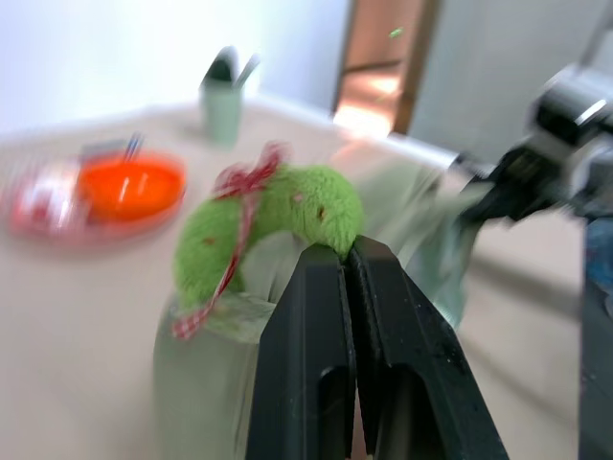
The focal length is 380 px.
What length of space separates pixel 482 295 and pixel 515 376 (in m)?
0.101

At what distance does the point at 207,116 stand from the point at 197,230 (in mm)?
522

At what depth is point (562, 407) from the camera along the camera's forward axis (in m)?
0.302

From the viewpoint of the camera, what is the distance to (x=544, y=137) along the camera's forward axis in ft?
0.893

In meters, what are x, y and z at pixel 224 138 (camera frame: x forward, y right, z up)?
(0.625, -0.138, 0.153)

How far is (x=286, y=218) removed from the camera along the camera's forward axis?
0.108 meters

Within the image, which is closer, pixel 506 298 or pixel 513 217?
pixel 513 217

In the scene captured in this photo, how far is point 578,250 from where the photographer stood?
1.647 ft

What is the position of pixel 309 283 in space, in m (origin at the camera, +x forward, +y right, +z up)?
(0.071, 0.000, -0.010)

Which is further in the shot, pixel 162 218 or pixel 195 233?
pixel 162 218

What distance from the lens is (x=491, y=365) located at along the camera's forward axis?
0.328 meters

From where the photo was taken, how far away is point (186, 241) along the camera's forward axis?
131 mm

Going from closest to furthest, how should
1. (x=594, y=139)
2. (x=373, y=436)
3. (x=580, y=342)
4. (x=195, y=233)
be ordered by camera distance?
(x=373, y=436)
(x=195, y=233)
(x=594, y=139)
(x=580, y=342)

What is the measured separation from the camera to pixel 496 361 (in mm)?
333

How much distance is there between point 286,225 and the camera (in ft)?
0.355

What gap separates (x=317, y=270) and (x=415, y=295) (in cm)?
1.9

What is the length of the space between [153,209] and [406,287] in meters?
0.404

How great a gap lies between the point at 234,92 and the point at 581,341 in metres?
0.564

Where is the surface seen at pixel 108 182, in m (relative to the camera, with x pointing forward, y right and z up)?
(0.436, -0.233, 0.056)

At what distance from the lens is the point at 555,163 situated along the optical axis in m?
0.278

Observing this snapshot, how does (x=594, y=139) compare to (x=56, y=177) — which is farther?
(x=56, y=177)

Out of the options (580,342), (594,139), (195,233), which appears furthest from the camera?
(580,342)

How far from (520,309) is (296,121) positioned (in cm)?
59.8
